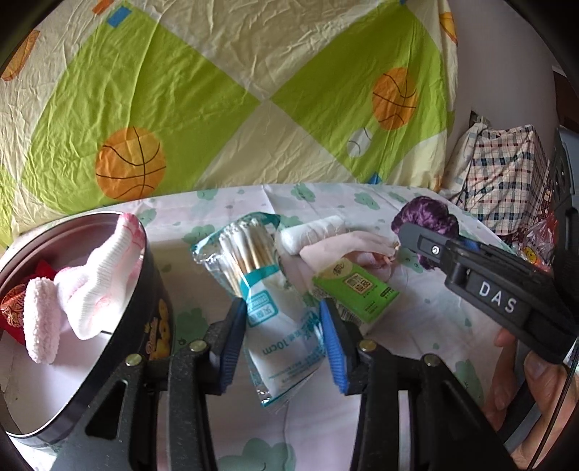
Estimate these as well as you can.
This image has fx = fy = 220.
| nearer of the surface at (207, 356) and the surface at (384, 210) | the surface at (207, 356) |
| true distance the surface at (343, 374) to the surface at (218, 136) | 38.7 centimetres |
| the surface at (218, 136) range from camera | 34.1 centimetres |
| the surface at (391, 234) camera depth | 30.4 centimetres |
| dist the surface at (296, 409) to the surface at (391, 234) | 27.1 centimetres |
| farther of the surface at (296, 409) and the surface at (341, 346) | the surface at (296, 409) |
